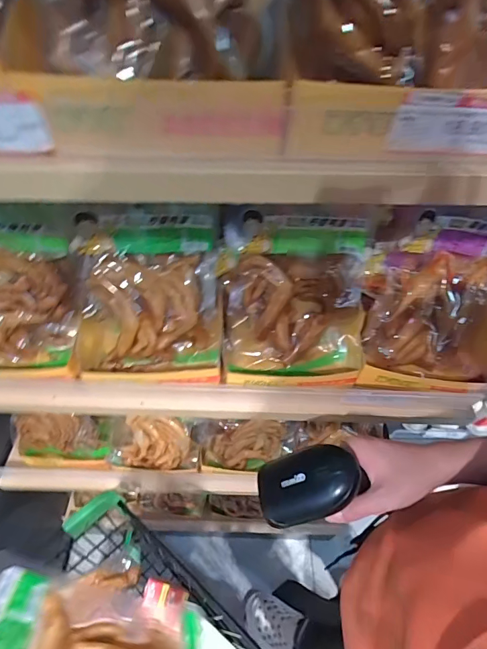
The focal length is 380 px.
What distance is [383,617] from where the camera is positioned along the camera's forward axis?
1.170 feet

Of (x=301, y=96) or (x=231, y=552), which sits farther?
(x=231, y=552)

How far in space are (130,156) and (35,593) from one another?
43.7cm

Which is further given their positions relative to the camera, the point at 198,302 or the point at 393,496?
the point at 198,302

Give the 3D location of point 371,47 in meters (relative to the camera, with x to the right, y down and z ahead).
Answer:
(0.090, -0.196, 0.265)

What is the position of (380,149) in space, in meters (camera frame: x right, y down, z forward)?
(0.098, -0.125, 0.268)

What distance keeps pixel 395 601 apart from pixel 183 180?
16.22 inches

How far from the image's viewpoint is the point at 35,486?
779mm

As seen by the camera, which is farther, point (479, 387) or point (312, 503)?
point (479, 387)

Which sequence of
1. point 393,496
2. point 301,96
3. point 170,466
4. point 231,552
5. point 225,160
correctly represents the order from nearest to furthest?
point 301,96 → point 225,160 → point 393,496 → point 170,466 → point 231,552

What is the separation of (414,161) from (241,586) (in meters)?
1.25

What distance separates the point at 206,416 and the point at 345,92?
0.41m

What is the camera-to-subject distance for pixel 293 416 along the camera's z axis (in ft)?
1.68

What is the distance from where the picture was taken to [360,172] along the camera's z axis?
0.27 meters

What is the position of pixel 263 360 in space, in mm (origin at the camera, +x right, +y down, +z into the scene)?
(29, 51, 537)

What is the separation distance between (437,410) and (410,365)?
0.07 meters

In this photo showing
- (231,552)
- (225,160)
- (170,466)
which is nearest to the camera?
(225,160)

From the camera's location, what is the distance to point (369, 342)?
20.87 inches

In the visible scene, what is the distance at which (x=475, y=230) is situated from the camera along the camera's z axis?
1.609 feet

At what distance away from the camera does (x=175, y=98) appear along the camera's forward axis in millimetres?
240

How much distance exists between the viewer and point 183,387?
49.8cm

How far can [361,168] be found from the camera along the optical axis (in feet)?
0.89

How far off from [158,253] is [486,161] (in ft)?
1.15
